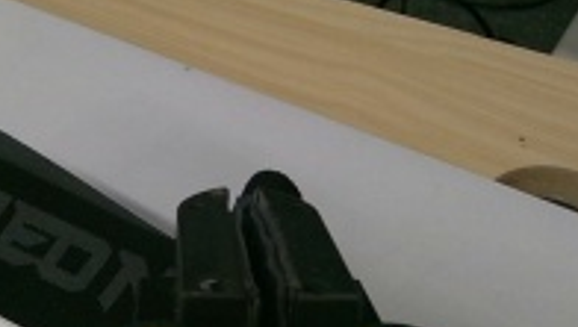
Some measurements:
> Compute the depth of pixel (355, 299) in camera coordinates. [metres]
about 0.079 m
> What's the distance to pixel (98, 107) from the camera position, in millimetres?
about 259 mm
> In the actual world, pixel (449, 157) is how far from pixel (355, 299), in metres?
about 0.192 m
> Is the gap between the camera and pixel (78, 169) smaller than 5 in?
no
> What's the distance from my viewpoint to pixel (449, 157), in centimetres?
about 26.3 cm
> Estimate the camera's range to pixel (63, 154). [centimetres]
about 24.1 cm
